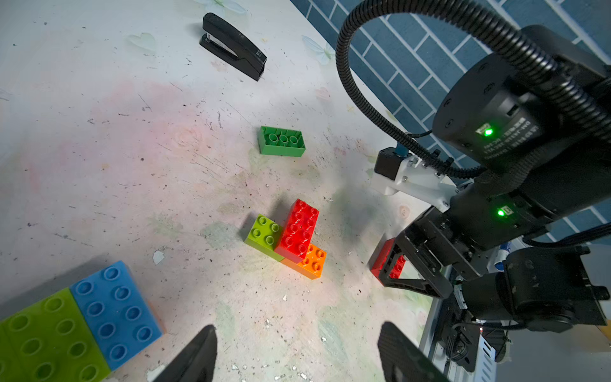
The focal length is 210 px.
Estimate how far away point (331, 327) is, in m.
0.253
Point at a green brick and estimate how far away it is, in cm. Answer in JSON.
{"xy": [282, 141], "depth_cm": 30.1}
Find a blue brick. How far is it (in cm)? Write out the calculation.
Location: (112, 314)
Endpoints: (95, 273), (138, 353)
Apparent size = sqrt((138 - 95)^2 + (353 - 273)^2) = 91 px
Physical size ≈ 6.3 cm
Depth = focal length * physical size / apparent size = 210 * 6.3 / 91 = 14.5 cm
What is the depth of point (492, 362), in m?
0.342
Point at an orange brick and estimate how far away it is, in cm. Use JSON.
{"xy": [310, 263], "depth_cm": 25.1}
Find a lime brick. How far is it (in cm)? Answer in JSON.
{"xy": [264, 231], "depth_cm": 24.3}
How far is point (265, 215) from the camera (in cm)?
27.2
